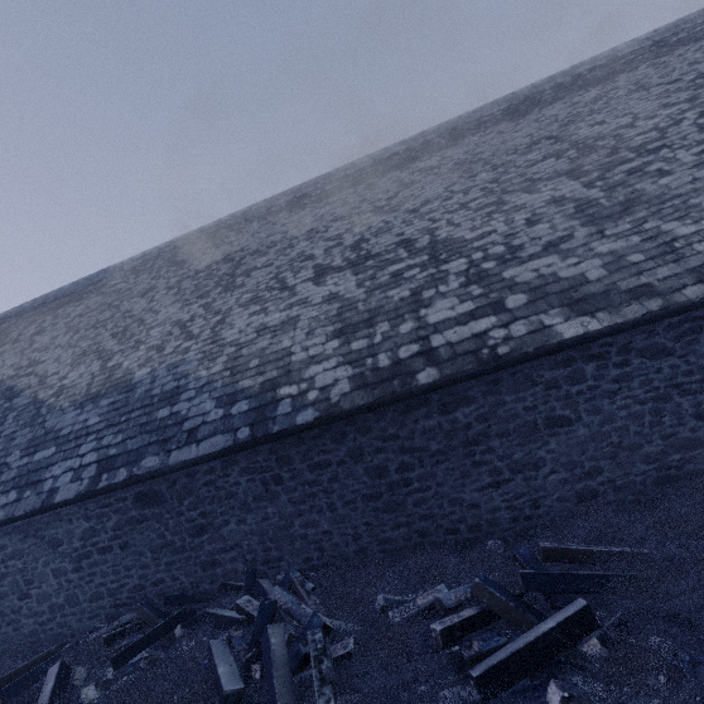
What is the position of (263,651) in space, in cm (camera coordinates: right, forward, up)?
(-110, 490, -371)

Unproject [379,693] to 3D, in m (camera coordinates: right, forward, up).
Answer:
(0.28, 4.13, -3.56)

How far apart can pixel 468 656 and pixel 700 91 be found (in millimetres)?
11652

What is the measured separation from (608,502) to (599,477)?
41 cm

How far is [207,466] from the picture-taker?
22.9 ft

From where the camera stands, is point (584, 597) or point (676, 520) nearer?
point (584, 597)

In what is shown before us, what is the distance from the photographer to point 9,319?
14.2 meters

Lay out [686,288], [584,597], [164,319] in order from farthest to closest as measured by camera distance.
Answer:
[164,319], [686,288], [584,597]

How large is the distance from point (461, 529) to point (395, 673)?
2.65 meters

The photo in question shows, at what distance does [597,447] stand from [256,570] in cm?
591

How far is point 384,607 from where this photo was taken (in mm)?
5205

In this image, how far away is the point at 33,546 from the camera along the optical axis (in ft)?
25.1

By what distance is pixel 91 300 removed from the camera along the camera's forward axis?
42.1ft

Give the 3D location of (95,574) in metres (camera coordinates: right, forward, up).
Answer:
(-4.85, 7.48, -4.20)

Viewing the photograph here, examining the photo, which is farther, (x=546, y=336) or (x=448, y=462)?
(x=448, y=462)

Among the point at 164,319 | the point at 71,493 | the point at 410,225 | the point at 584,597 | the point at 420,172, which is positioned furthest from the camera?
the point at 420,172

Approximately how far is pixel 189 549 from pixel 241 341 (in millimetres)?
4038

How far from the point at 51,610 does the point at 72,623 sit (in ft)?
1.68

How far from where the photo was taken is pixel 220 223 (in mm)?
13224

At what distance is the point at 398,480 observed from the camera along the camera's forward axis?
21.3 feet

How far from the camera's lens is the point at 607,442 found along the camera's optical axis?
597cm

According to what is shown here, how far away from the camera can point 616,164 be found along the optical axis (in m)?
8.15

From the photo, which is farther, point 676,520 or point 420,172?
point 420,172
